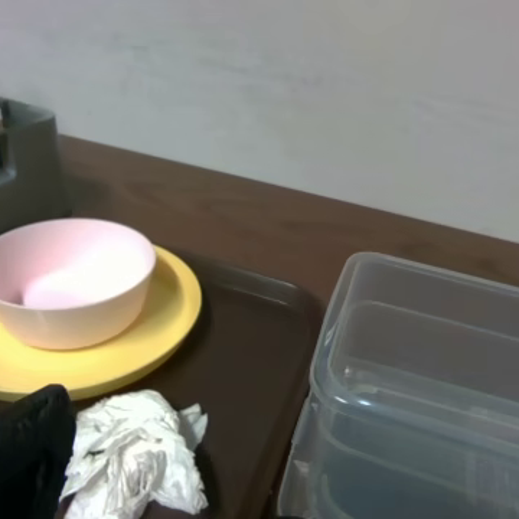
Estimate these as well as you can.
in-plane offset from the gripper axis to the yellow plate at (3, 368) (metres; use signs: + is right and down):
-0.19, 0.11
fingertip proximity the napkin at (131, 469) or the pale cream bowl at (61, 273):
napkin
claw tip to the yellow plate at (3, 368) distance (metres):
0.27
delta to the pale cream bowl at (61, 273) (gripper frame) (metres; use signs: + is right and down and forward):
-0.19, 0.09, 0.25
